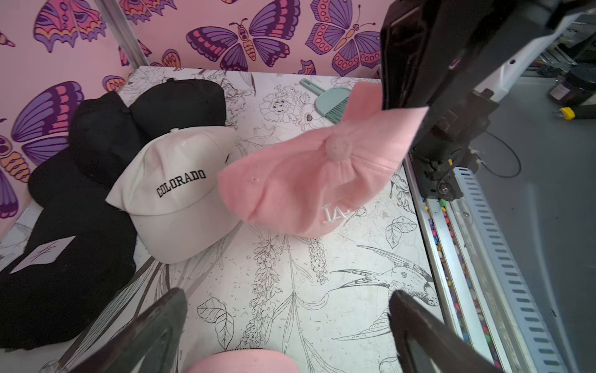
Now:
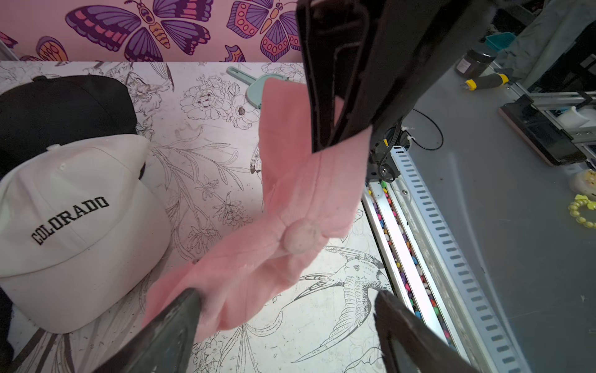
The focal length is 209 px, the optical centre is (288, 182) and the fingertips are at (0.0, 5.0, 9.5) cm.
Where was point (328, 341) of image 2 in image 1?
[368, 332]
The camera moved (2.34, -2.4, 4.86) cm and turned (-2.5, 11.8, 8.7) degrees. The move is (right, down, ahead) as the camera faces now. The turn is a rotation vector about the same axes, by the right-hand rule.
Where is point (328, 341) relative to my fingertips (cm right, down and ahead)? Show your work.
Same point in image 1: (368, 332)
Lens distortion: small
With the camera's turn undone = (368, 332) rotated by (2.5, -11.8, -8.7) degrees = (339, 301)
Shift in y = 301 - 341 = -40 px
Pixels from centre = 301 - 182 = 119 px
Depth = (focal length × move down - pixels from centre × move ahead) / shift = (209 × (-2.4) - 119 × 4.86) / (-40) = (-501.6 - 578.34) / (-40) = -1079.94 / (-40) = 27.0 cm
Right of the camera ≈ 5.2 cm
Down from the camera ≈ 19.3 cm
Offset = (right, down, depth) - fingertips = (5.2, 19.3, 27.0) - (0.0, 5.0, 9.5) = (5.2, 14.3, 17.5) cm
If I closed now, would that point be between the fingertips? no
